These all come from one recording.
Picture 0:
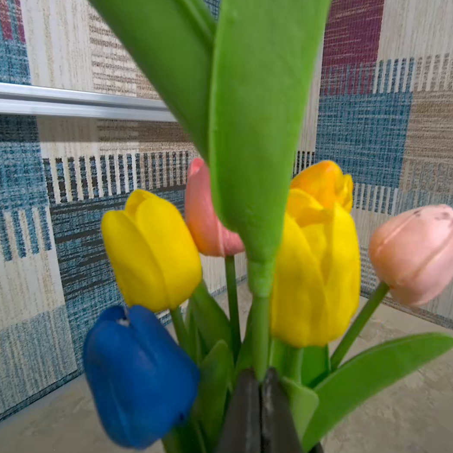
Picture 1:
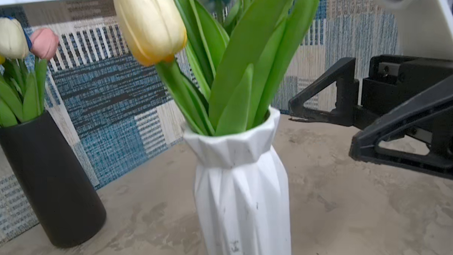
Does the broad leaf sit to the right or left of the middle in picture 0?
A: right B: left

A

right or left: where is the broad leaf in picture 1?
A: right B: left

A

